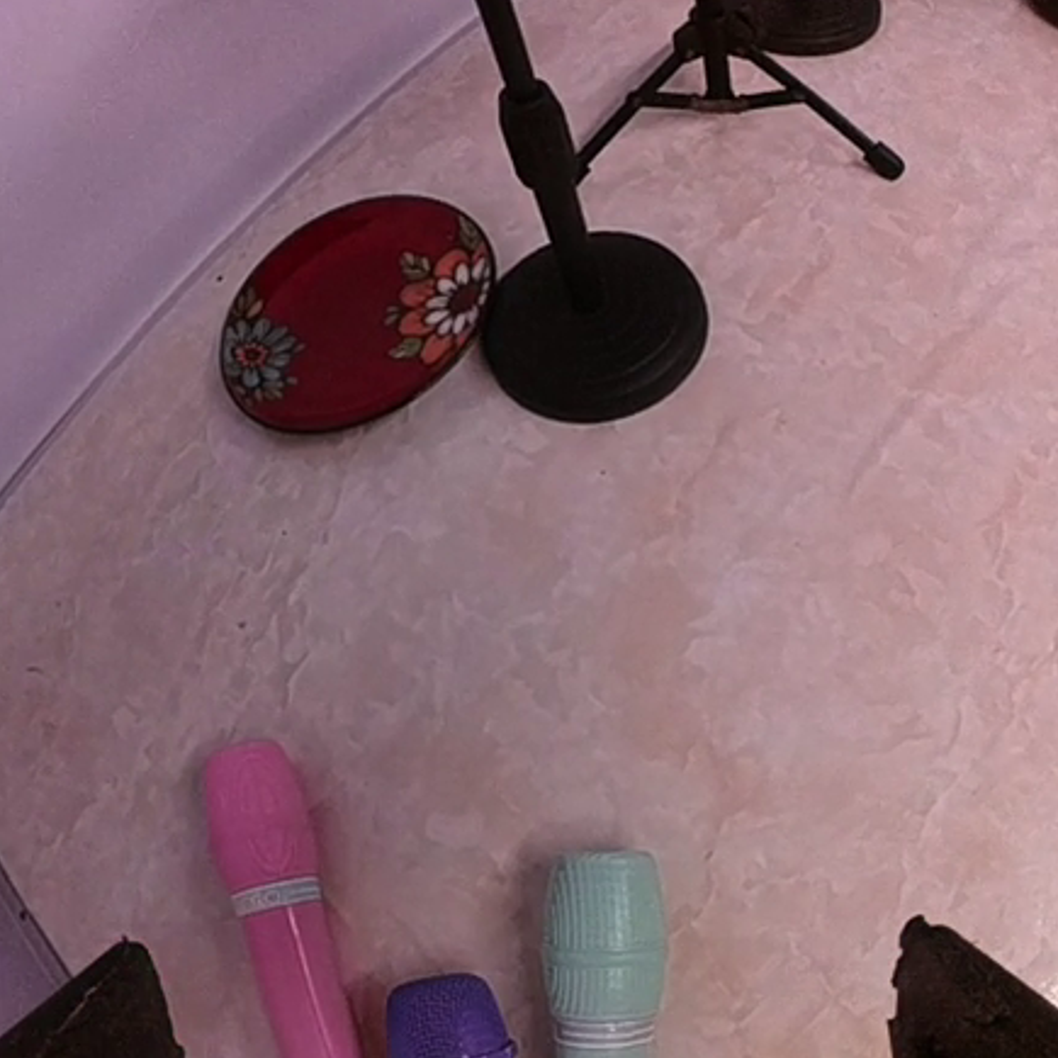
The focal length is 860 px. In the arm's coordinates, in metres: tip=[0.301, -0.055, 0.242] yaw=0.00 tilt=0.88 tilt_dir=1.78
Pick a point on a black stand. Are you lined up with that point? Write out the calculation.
Black stand: at (716, 32)
Spot straight below the gripper: (689, 931)
Gap right in the picture ≈ 0.071 m
Gap up in the picture ≈ 0.414 m
Picture right, in the arm's axes = (cos(yaw), sin(yaw)) = (cos(0.00), sin(0.00)) = (1.000, 0.000)
Picture up, in the arm's axes = (-sin(yaw), cos(yaw)) = (0.000, 1.000)
Move = gap right × picture right + gap up × picture up = 0.071 × (1.000, 0.000) + 0.414 × (0.000, 1.000) = (0.071, 0.414) m
Target = tip + move = (0.301, -0.055) + (0.071, 0.414) = (0.372, 0.359) m
Distance to move = √(0.071² + 0.414²) = 0.420 m
Lined up (within 0.02 m)? 0.420 ≥ 0.02, so no
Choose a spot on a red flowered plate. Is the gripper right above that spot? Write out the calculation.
Red flowered plate: at (353, 317)
Spot straight below the gripper: (689, 931)
Gap right in the picture ≈ -0.148 m
Gap up in the picture ≈ 0.312 m
Picture right, in the arm's axes = (cos(yaw), sin(yaw)) = (cos(0.00), sin(0.00)) = (1.000, 0.000)
Picture up, in the arm's axes = (-sin(yaw), cos(yaw)) = (0.000, 1.000)
Move = gap right × picture right + gap up × picture up = -0.148 × (1.000, 0.000) + 0.312 × (0.000, 1.000) = (-0.148, 0.312) m
Target = tip + move = (0.301, -0.055) + (-0.148, 0.312) = (0.153, 0.257) m
Distance to move = √((-0.148)² + 0.312²) = 0.345 m
Lined up (within 0.02 m)? 0.345 ≥ 0.02, so no
